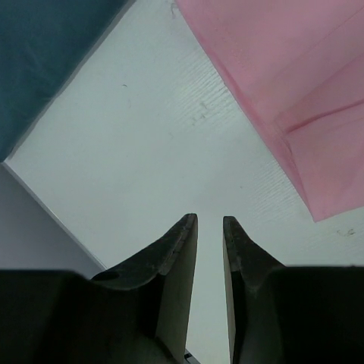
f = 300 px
Is the gap between the fingertips and the teal-blue t-shirt at column 34, row 53 smaller than 15 centimetres?
No

